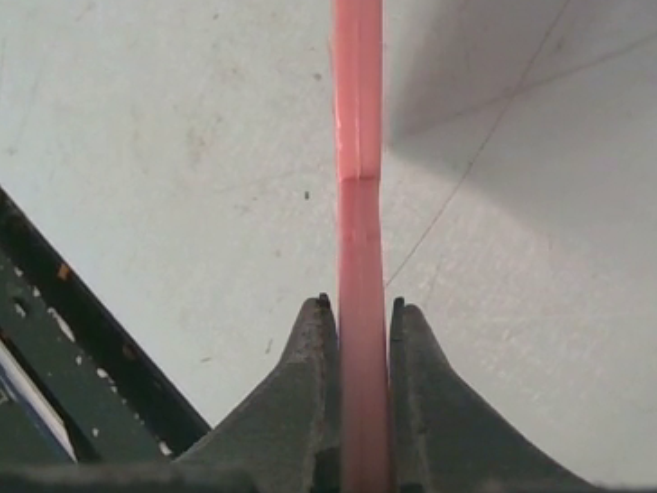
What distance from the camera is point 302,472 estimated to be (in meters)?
0.076

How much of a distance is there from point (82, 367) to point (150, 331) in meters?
0.056

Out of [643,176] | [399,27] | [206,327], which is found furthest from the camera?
[206,327]

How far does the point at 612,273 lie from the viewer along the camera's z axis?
256 millimetres

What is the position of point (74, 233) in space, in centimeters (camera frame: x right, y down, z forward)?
(-13.1, -0.7, 41.2)

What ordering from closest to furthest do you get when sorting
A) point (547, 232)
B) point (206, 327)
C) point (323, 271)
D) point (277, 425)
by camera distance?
1. point (277, 425)
2. point (547, 232)
3. point (323, 271)
4. point (206, 327)

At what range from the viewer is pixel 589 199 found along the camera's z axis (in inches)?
10.16

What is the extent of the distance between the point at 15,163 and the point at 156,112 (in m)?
0.112

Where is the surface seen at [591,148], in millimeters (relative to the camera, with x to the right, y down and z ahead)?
(88, -33, 255)

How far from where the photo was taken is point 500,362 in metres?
0.284

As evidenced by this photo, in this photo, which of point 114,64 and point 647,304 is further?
point 114,64

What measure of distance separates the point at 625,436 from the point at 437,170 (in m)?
0.114

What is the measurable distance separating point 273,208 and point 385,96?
7.0 centimetres

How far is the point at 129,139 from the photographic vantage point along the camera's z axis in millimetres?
381

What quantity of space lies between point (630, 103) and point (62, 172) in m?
0.289

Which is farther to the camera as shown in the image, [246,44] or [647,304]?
[246,44]

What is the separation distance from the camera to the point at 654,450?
255mm

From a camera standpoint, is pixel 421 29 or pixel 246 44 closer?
pixel 421 29

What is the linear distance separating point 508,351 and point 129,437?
21.4 cm

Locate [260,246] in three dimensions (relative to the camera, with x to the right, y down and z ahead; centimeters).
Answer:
(-2.9, 0.0, 34.2)

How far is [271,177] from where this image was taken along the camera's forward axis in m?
0.334

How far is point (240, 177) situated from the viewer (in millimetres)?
344

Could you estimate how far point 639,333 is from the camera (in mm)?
253
